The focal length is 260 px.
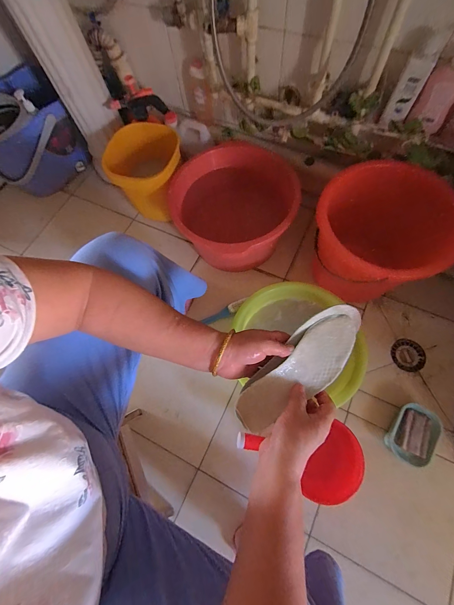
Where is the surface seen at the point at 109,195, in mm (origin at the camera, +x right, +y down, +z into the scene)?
(-480, -434, 1079)

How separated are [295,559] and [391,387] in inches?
24.43

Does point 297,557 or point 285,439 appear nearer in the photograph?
point 297,557

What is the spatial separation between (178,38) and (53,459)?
955 mm

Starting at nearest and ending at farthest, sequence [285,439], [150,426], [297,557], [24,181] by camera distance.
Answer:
1. [297,557]
2. [285,439]
3. [150,426]
4. [24,181]

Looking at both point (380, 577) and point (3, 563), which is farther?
point (380, 577)

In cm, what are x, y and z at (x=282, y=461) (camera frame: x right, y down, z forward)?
(6.1, 17.5, 29.0)

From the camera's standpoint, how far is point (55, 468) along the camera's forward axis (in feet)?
0.722

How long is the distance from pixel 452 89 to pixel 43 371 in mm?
899

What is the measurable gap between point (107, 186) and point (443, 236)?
112.8 cm

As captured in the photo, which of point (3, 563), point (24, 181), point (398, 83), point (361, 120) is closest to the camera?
point (3, 563)

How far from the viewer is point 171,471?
0.681 meters

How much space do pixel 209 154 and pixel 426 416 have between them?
3.052 feet

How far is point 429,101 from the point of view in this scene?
56.2 centimetres

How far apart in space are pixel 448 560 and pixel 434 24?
3.558 ft

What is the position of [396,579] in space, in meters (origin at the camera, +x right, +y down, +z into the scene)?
(0.371, 0.606, 0.578)

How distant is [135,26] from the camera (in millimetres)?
732

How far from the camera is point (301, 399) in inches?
13.56

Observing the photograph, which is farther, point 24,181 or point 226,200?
point 24,181

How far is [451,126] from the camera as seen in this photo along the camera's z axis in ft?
1.859

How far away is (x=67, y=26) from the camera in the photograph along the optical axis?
77.0cm

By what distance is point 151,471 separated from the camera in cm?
67.6

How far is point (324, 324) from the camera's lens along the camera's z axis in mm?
391
